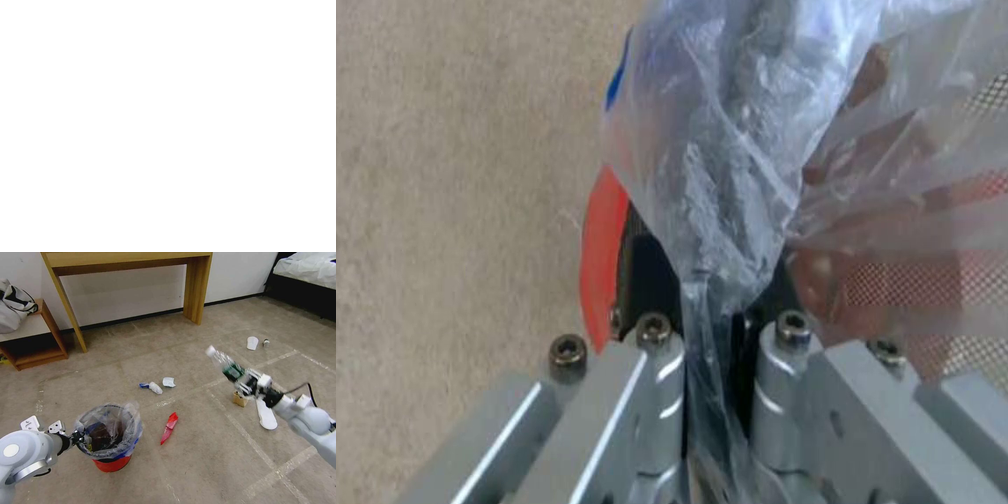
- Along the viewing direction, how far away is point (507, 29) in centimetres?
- Approximately 38.9 centimeters.
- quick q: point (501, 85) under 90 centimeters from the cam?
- Yes.
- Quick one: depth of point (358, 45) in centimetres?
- Approximately 35.4 centimeters.
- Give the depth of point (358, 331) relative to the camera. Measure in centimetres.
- Approximately 36.2 centimeters.
